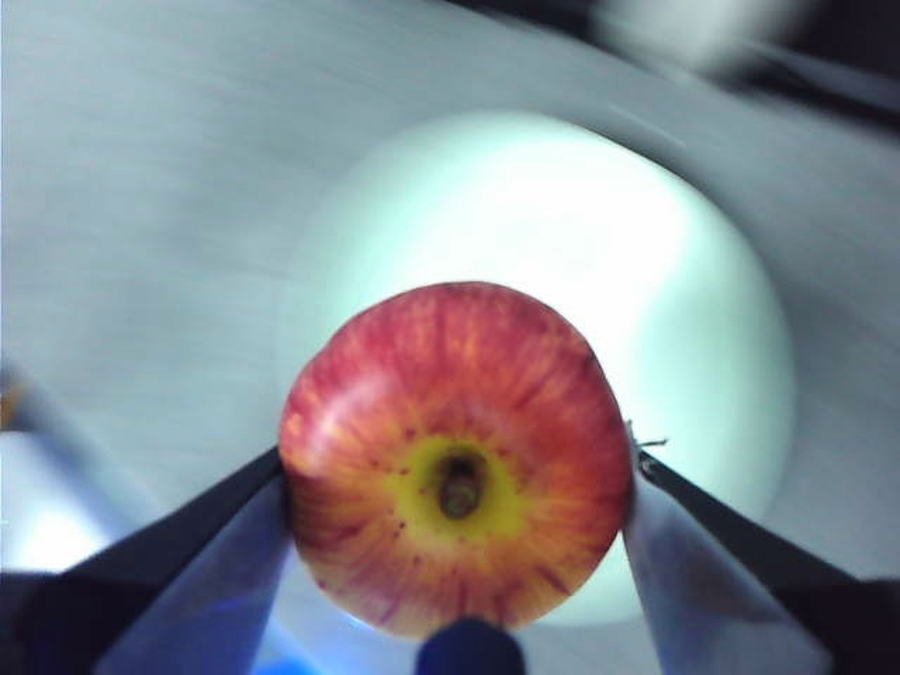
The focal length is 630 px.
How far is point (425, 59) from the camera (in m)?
0.334
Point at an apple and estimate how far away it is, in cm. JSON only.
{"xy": [454, 435], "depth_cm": 11.2}
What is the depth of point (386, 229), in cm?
32.8
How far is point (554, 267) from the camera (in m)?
0.290
